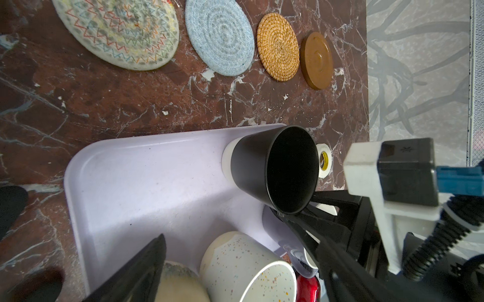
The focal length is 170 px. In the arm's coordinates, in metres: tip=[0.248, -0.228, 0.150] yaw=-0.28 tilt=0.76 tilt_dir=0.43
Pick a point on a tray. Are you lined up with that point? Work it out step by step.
Tray: pixel (148, 186)
Where the gripper would land if lowered vertically: (172, 195)
Error right in the image: about -0.025 m
Error up in the image: about 0.014 m
Image right, in the arm's axes = (cos(yaw), sin(yaw)) = (cos(-0.28), sin(-0.28)) = (0.961, -0.276)
Image up, in the arm's axes = (-sin(yaw), cos(yaw)) = (0.276, 0.961)
Move = error right * image right + error up * image up = -0.025 * (0.961, -0.276) + 0.014 * (0.276, 0.961) = (-0.020, 0.020) m
Goal = tip + move = (0.248, -0.228) + (-0.020, 0.020) = (0.228, -0.208) m
Length of the move = sqrt((-0.020)^2 + 0.020^2) = 0.028 m
Lined up (within 0.02 m)? 0.028 >= 0.02, so no
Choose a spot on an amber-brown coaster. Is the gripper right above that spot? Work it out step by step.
Amber-brown coaster: pixel (316, 59)
Where the gripper would land if lowered vertically: (172, 195)
Error right in the image: about 0.291 m
Error up in the image: about 0.232 m
Image right, in the arm's axes = (cos(yaw), sin(yaw)) = (cos(-0.28), sin(-0.28)) = (0.961, -0.276)
Image up, in the arm's axes = (-sin(yaw), cos(yaw)) = (0.276, 0.961)
Move = error right * image right + error up * image up = 0.291 * (0.961, -0.276) + 0.232 * (0.276, 0.961) = (0.344, 0.143) m
Goal = tip + move = (0.248, -0.228) + (0.344, 0.143) = (0.592, -0.085) m
Length of the move = sqrt(0.344^2 + 0.143^2) = 0.373 m
Lined up (within 0.02 m)? 0.373 >= 0.02, so no
